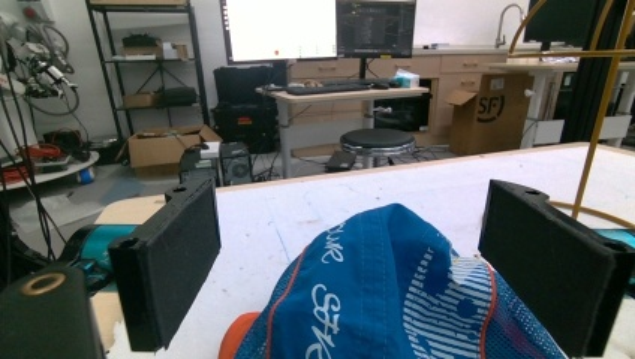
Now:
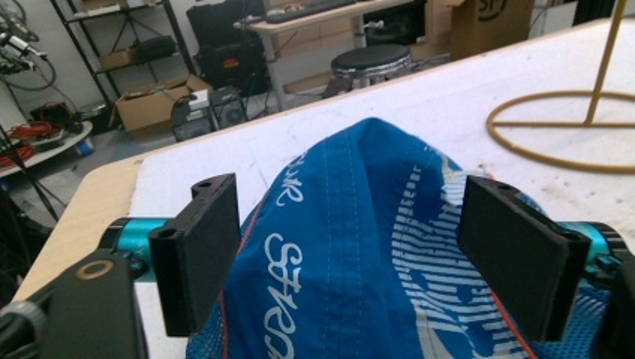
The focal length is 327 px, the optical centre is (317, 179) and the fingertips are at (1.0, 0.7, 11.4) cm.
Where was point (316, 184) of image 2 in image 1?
[354, 250]
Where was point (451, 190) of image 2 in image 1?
[456, 272]
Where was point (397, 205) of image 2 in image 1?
[411, 278]
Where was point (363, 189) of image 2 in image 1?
[389, 259]
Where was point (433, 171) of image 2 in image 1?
[443, 254]
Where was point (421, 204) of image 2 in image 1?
[431, 279]
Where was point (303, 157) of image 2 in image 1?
[342, 227]
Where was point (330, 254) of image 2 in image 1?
[363, 307]
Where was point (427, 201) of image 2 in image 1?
[436, 277]
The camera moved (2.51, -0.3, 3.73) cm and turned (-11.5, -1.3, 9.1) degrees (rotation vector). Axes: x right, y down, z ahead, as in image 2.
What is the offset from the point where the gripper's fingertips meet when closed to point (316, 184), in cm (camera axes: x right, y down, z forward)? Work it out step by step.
Same point in image 1: (354, 250)
Lens distortion: small
With the camera's turn undone = (354, 250) rotated by (11.5, 1.3, -9.1) degrees = (366, 177)
Shift in x = 366 − 316 = 50 px
Pixels from centre = 366 − 317 = 49 px
Depth = (focal length × move right − pixels from centre × move ahead) ÷ shift = (327 × 2.51 − 49 × 3.73) ÷ 50 = (820.77 − 182.77) ÷ 50 = 638 ÷ 50 = 12.8 cm
Right of the camera = (x − centre x) × depth ÷ focal length = (316 − 317) × 12.8 ÷ 327 = 0.0 cm
Down from the camera = (y − centre y) × depth ÷ focal length = (184 − 179) × 12.8 ÷ 327 = 0.2 cm
From the fingertips = (right, down, depth) − fingertips = (0.0, 0.2, 12.8) − (1.0, 0.7, 11.4) = (-1.0, -0.5, 1.4) cm
Would closing now pinch that exact spot? no
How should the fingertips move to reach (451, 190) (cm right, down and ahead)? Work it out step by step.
Same point in image 1: (456, 272)
Lens distortion: small
With the camera's turn undone = (456, 272) rotated by (11.5, 1.3, -9.1) degrees = (468, 182)
Shift in x = 468 − 451 = 17 px
Pixels from centre = 468 − 317 = 151 px
Depth = (focal length × move right − pixels from centre × move ahead) ÷ shift = (327 × 2.51 − 151 × 3.73) ÷ 17 = (820.77 − 563.23) ÷ 17 = 257.54 ÷ 17 = 15.1 cm
Right of the camera = (x − centre x) × depth ÷ focal length = (451 − 317) × 15.1 ÷ 327 = 6.2 cm
Down from the camera = (y − centre y) × depth ÷ focal length = (190 − 179) × 15.1 ÷ 327 = 0.5 cm
From the fingertips = (right, down, depth) − fingertips = (6.2, 0.5, 15.1) − (1.0, 0.7, 11.4) = (5.2, -0.2, 3.7) cm
Would closing now pinch that exact spot? no
